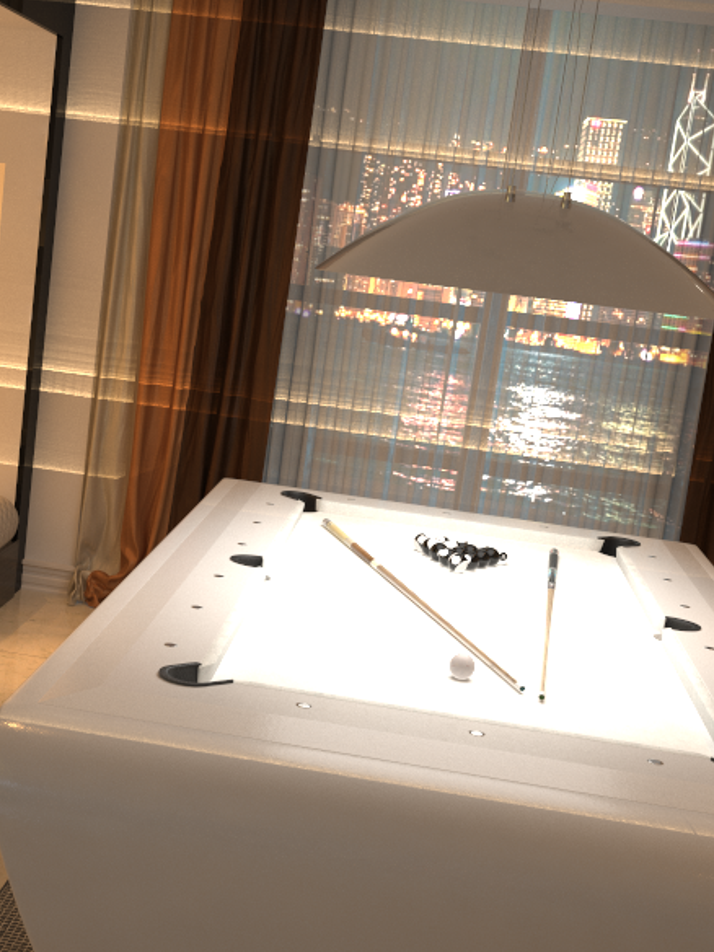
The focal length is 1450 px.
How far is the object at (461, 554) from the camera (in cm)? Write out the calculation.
Edge pixels: (415, 542), (507, 559)
True size ≈ 27.8 cm
Size in the image = √((507 − 415)² + (559 − 542)²) = 94 px
Distance = focal length × true size / size in the image = 1450 × 27.8 / 94 = 428.8 cm
